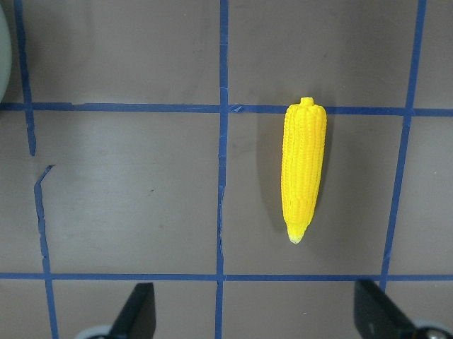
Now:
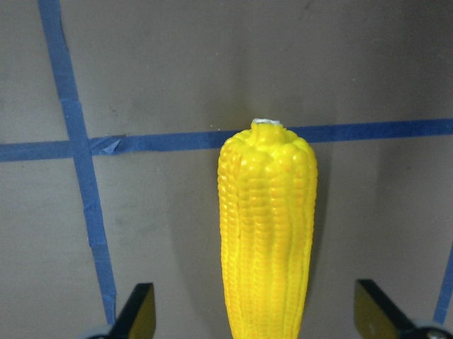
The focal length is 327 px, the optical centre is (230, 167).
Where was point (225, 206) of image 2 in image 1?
[287, 131]
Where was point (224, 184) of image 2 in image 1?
[288, 122]
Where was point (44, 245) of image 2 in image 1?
[198, 155]
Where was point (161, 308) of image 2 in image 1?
[245, 196]
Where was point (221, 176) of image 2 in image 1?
[286, 119]
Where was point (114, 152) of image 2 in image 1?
[238, 112]
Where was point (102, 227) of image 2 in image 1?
[226, 148]
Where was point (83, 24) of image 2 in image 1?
[235, 57]
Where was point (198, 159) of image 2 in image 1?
[273, 118]
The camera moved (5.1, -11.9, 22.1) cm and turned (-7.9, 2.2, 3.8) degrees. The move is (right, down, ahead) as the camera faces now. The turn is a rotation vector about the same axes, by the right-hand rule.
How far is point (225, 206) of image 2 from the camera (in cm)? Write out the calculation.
In image 1: (287, 131)
Lens distortion: small
Corrected for the turn = (287, 131) rotated by (7.9, -2.2, -3.8) degrees = (271, 81)
Shift in y = 81 - 206 = -125 px
Pixels from centre = 81 - 167 = -86 px
Depth = (focal length * move down - pixels from centre * move ahead) / shift = (327 * (-11.9) - (-86) * 22.1) / (-125) = (-3891.3 - (-1900.6)) / (-125) = -1990.7 / (-125) = 15.9 cm
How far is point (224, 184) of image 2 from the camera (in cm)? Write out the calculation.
In image 1: (288, 122)
Lens distortion: small
Corrected for the turn = (288, 122) rotated by (7.9, -2.2, -3.8) degrees = (272, 72)
Shift in y = 72 - 184 = -112 px
Pixels from centre = 72 - 167 = -95 px
Depth = (focal length * move down - pixels from centre * move ahead) / shift = (327 * (-11.9) - (-95) * 22.1) / (-112) = (-3891.3 - (-2099.5)) / (-112) = -1791.8 / (-112) = 16.0 cm
